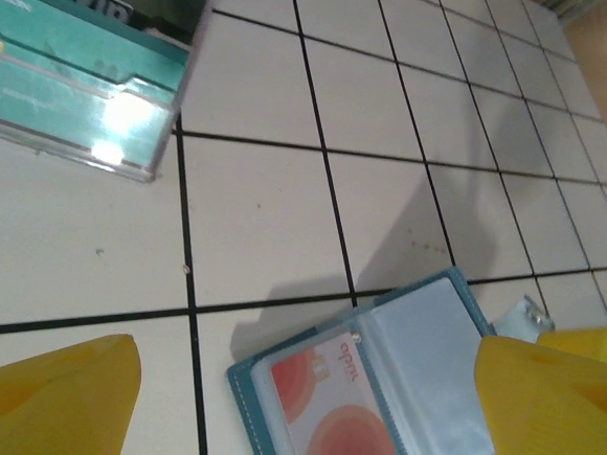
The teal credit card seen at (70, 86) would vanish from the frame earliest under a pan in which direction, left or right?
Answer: right
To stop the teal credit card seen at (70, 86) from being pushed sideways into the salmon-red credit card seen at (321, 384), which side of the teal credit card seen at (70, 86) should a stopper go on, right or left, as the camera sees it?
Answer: right
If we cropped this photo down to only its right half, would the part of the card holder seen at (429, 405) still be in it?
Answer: yes
